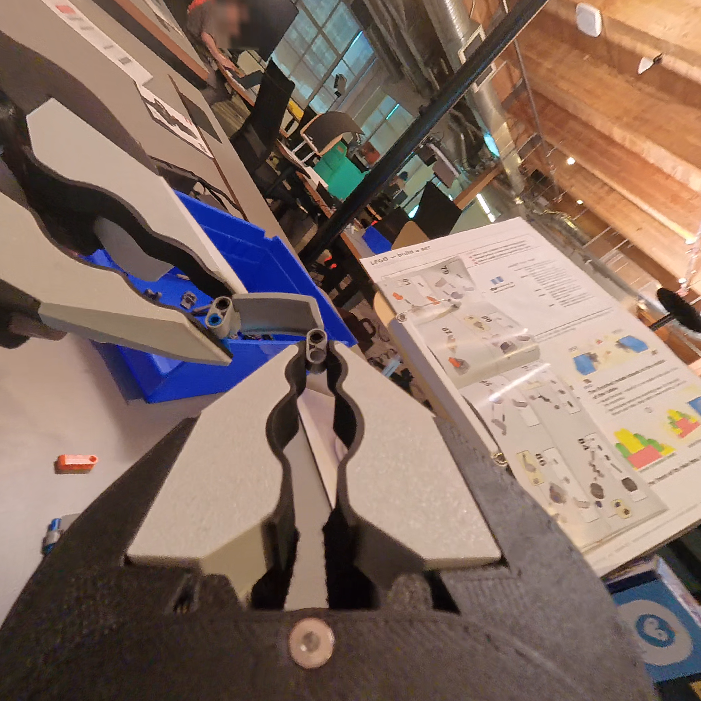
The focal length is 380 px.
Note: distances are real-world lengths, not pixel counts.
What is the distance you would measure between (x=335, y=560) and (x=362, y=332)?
251.6 centimetres

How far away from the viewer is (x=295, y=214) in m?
3.14

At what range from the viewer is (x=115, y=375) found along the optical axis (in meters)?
0.31

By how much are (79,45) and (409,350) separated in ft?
3.42

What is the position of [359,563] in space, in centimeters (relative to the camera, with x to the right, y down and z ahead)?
(0.2, 4.3, 7.4)

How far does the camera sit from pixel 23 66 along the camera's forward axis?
131 millimetres

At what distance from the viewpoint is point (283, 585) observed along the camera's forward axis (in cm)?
29.6

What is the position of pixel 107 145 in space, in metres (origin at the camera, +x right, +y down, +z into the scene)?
(-0.090, -0.075, 0.138)

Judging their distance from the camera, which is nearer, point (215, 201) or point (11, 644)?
point (11, 644)

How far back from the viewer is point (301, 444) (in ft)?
1.49

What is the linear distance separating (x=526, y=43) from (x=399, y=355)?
638.1 cm

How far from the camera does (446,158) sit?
91.89 inches

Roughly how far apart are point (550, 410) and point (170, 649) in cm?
44.3

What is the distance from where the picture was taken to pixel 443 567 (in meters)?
0.06

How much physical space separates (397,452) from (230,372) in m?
0.30

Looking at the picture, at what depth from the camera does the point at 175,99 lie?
3.873ft

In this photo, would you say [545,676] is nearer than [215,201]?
Yes

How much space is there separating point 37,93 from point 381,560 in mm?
183

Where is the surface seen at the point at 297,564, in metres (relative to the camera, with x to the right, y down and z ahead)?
(-0.049, 0.195, 0.327)

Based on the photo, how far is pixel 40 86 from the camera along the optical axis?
132 millimetres
